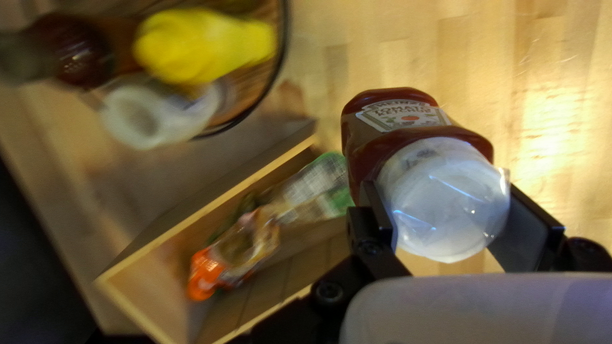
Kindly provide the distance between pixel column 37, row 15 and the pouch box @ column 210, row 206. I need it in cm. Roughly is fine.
28 centimeters

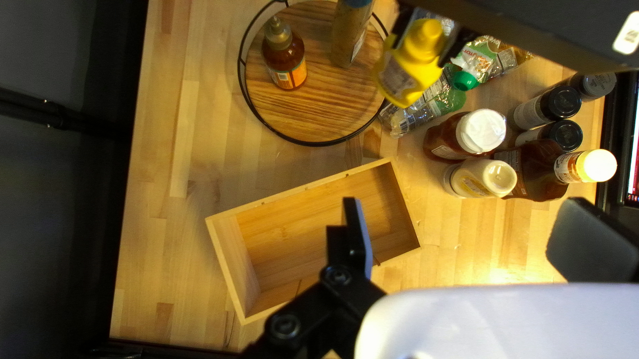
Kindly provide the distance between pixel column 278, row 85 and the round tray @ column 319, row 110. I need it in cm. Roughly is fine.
7 centimeters

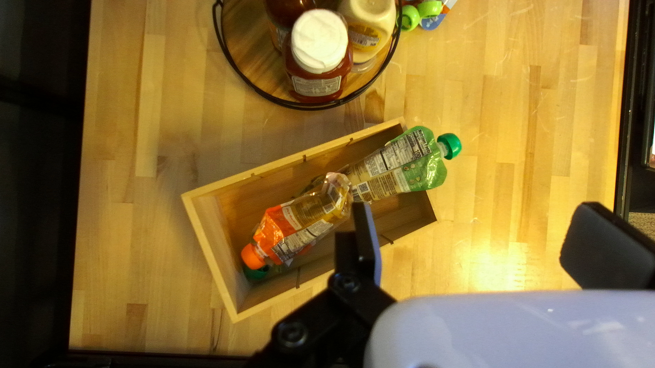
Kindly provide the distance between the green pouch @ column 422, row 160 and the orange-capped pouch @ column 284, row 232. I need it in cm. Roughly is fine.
19 centimeters

